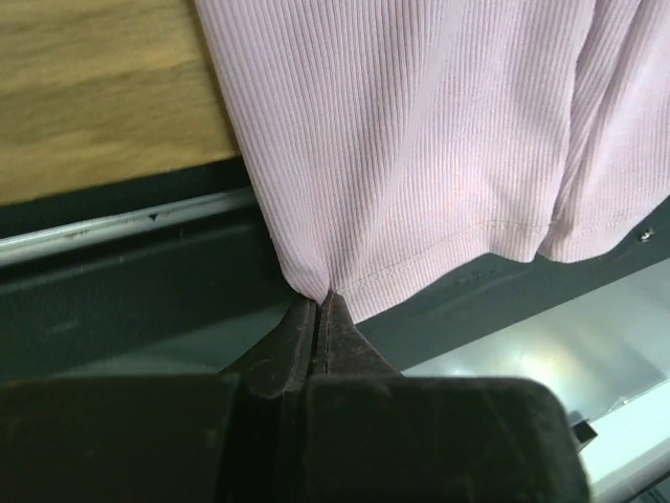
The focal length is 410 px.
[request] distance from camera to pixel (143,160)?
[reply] 4 in
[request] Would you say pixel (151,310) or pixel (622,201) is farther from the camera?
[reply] pixel (622,201)
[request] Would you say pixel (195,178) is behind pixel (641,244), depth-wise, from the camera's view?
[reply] no
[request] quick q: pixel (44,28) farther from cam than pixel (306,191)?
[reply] no
